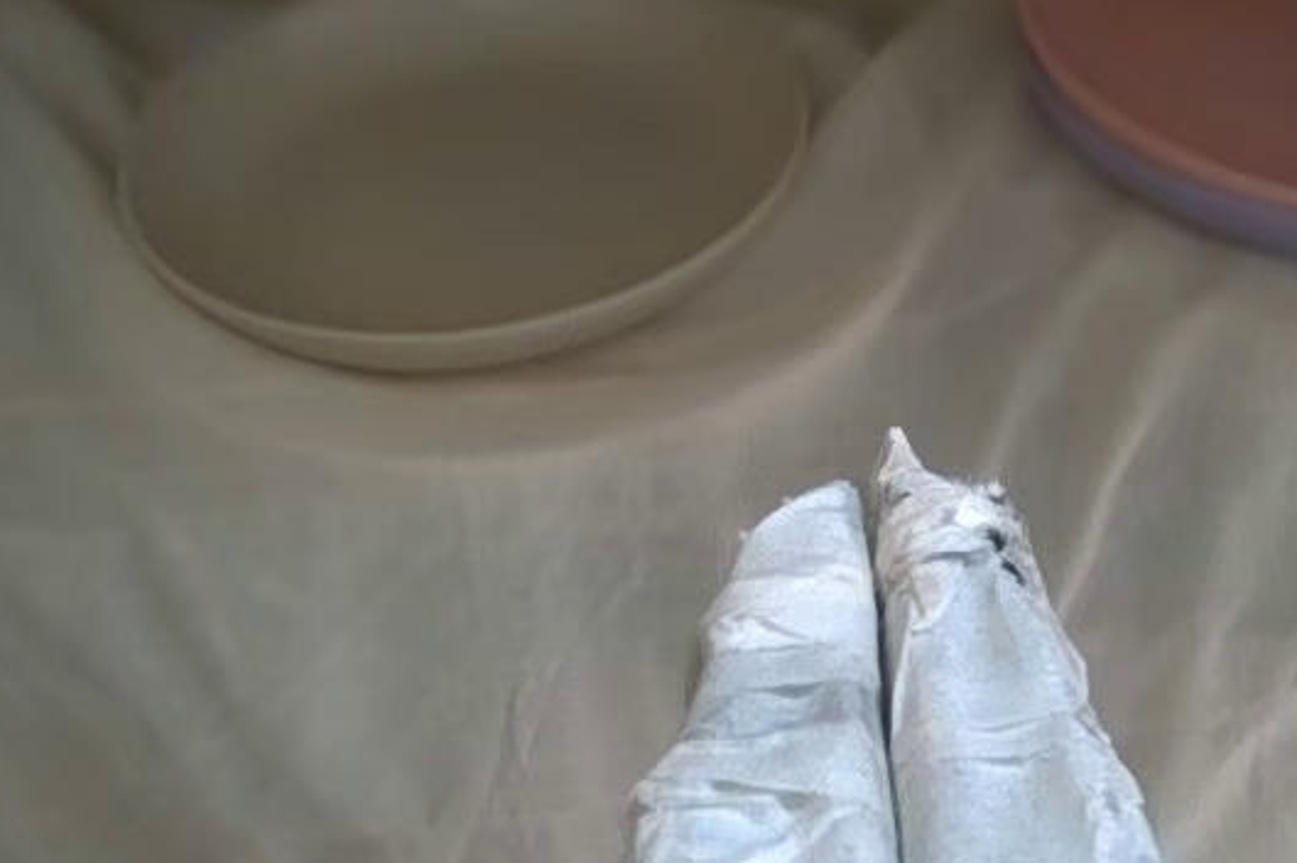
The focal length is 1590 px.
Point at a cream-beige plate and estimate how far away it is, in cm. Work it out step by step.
Pixel: (464, 158)
Endpoints: (131, 235), (841, 83)
Span in pixels = √((841 − 131)² + (235 − 83)²) = 726 px
Physical span ≈ 21.8 cm
Distance = focal length × physical span / span in pixels = 1590 × 21.8 / 726 = 47.7 cm
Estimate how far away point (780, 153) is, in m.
0.477
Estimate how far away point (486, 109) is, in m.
0.504
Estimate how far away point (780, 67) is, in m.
0.501
